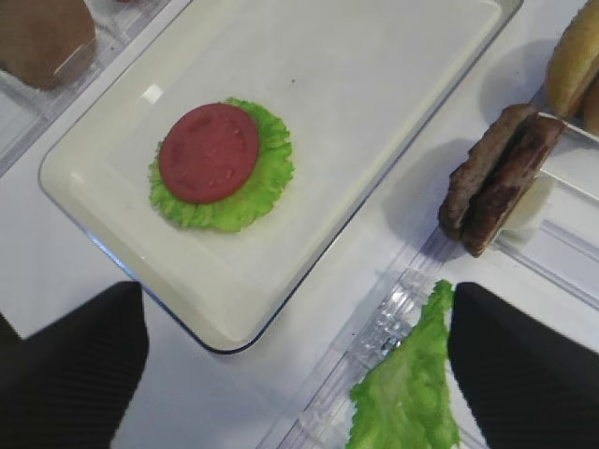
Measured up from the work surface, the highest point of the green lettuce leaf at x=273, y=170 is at 1 inch.
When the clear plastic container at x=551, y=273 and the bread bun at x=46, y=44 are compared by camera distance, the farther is the bread bun.
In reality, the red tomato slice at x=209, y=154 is 3 inches wide.
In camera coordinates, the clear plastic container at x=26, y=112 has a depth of 18 inches.
